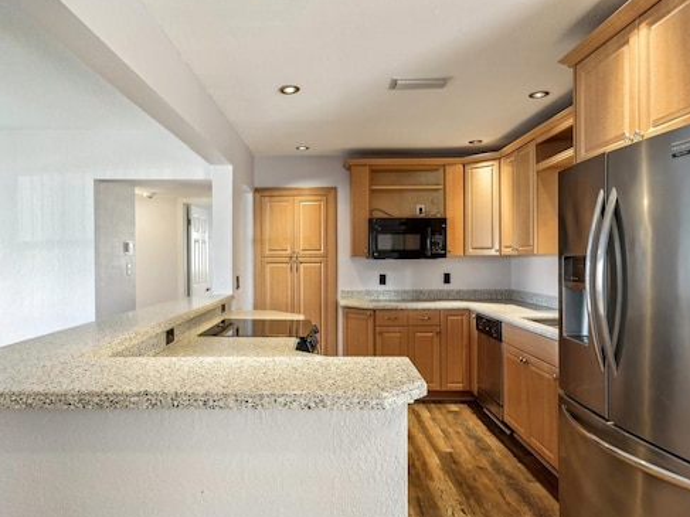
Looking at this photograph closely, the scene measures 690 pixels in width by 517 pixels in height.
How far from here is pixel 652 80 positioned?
1.61 metres

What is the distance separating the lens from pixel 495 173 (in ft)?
13.7

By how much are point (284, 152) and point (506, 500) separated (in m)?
3.43

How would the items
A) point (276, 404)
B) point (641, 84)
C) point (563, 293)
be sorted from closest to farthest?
point (276, 404)
point (641, 84)
point (563, 293)

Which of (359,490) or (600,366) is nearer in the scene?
(359,490)

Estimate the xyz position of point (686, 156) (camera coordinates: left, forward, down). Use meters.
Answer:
(-0.99, 1.37, -0.30)

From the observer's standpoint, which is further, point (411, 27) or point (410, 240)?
point (410, 240)

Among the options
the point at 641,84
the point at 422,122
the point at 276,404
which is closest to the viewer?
the point at 276,404

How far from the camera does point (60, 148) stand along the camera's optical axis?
11.9ft

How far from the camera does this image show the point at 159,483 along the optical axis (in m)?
1.06

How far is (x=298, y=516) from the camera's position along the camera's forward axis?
1079mm

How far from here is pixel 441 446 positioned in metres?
3.09

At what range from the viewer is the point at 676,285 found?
4.59ft

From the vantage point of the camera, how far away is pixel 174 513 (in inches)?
41.6

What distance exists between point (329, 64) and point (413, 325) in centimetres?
244

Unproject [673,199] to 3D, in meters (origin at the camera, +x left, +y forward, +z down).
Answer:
(-0.98, 1.41, -0.18)

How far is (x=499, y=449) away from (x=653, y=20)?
257 centimetres

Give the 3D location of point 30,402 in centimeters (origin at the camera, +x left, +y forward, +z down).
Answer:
(69, 94, 32)

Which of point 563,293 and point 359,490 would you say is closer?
point 359,490

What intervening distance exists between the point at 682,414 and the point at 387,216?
132 inches

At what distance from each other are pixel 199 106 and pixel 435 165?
2.50 m

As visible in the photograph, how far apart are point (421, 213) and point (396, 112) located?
1475 mm

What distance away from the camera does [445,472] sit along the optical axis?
2.71 metres
